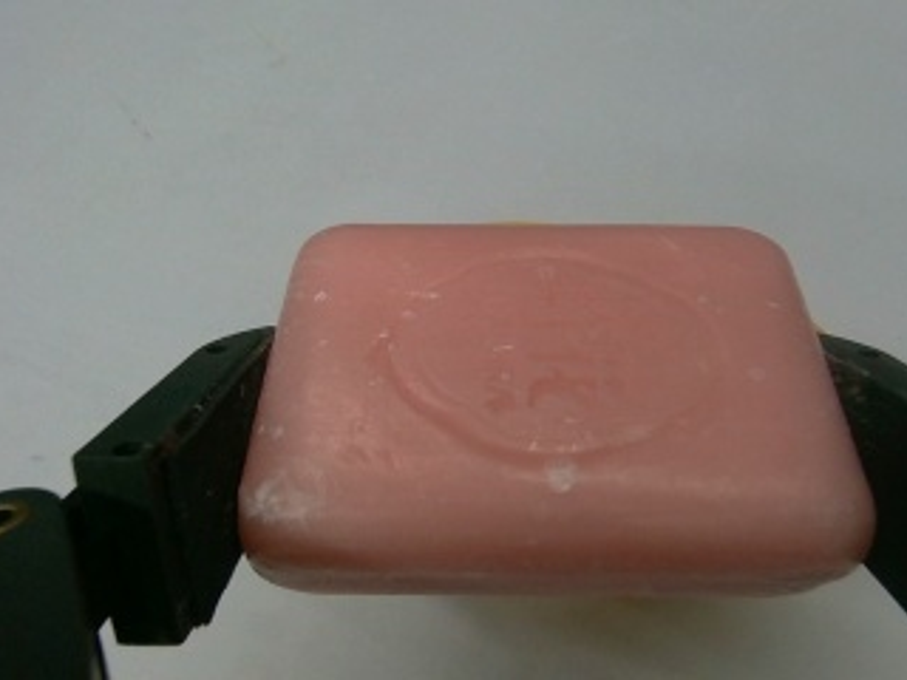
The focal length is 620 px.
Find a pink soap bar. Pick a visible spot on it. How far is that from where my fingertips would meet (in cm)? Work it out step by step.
Where the fingertips would meet: pixel (529, 375), depth ≈ 11.2 cm
Pink soap bar: pixel (551, 420), depth ≈ 7.3 cm
Ahead = object depth − fingertip depth = 7.3 − 11.2 = -3.9 cm
Right of the fingertips ≈ 0.0 cm
Down from the fingertips ≈ 0.3 cm
Total distance = √(ahead² + right² + down²) = √((-3.9)² + 0.0² + 0.3²) = 3.9 cm
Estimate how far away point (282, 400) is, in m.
0.077
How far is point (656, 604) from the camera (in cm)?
16.3
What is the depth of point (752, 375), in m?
0.077
